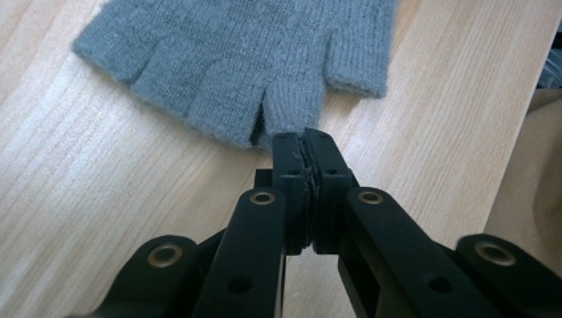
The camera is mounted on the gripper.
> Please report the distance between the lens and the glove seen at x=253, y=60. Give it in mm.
110 millimetres.
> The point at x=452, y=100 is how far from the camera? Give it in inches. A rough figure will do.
6 inches.
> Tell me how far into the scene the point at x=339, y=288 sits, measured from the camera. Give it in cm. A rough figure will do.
12 centimetres.
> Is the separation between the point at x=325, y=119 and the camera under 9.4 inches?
Yes.
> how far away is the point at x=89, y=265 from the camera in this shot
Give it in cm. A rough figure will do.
11 centimetres.
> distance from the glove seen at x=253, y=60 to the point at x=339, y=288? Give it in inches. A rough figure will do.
4 inches.
